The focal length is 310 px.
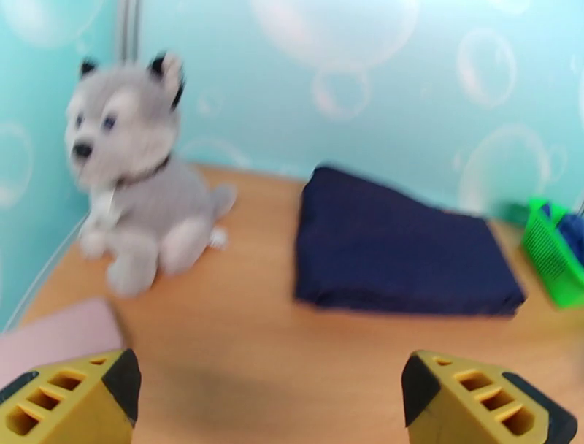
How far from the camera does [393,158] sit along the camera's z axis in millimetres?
534

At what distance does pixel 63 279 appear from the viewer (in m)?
0.29

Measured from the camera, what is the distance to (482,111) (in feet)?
1.47

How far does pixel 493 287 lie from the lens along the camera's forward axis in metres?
0.31

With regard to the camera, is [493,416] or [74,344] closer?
[493,416]

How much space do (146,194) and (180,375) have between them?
16.2 cm

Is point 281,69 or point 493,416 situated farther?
point 281,69

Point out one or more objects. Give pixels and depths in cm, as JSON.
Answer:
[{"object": "trousers", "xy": [401, 248], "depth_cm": 35.6}]

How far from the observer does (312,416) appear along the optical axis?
0.711 ft

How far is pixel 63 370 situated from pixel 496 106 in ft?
2.22

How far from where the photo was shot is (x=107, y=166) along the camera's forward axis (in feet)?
0.68

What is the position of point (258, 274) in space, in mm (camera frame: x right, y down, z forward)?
(-18, 56, 343)

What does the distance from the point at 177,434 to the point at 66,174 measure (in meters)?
0.39

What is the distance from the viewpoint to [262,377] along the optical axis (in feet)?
0.80

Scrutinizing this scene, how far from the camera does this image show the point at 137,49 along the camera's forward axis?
0.44 metres

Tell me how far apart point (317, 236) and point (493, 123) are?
1.470 ft

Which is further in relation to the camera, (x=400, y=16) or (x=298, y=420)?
(x=400, y=16)

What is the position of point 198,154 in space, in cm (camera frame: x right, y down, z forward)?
(-14.5, -13.5, 56.9)
